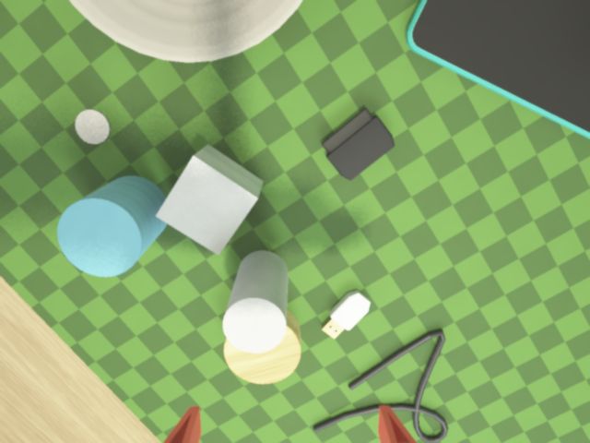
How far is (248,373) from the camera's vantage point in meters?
0.30

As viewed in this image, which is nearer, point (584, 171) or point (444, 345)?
point (584, 171)

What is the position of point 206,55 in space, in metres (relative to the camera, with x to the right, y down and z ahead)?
(-0.049, -0.091, 0.241)

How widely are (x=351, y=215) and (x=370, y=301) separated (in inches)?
2.58

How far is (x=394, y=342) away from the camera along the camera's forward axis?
1.058 feet

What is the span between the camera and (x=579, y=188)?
28.6 centimetres

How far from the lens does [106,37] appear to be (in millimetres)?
258

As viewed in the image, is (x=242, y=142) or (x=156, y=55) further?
(x=242, y=142)

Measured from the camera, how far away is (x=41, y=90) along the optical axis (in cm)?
26.7

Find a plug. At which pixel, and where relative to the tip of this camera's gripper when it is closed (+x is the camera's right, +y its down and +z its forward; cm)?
[358, 144], offset (4.0, -12.3, 9.7)

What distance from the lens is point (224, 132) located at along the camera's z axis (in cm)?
27.5

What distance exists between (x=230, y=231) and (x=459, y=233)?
0.15m

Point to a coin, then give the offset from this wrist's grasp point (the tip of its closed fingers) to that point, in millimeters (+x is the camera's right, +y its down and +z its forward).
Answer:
[92,126], offset (-123, -134, 103)

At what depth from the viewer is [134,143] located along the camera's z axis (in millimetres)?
277

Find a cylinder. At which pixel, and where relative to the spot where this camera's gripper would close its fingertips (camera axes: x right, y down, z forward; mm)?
(258, 304), offset (-18, -31, 68)

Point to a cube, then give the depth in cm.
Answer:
(210, 198), 24.5 cm

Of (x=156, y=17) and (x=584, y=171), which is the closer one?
(x=156, y=17)

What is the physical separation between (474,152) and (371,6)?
109 millimetres

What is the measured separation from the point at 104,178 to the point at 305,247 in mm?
139

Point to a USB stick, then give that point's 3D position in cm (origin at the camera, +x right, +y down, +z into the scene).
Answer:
(347, 313), at (3.6, 6.4, 30.6)

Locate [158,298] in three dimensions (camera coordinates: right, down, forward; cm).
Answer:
(-9.7, 5.5, 31.2)

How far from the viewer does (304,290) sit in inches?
12.17
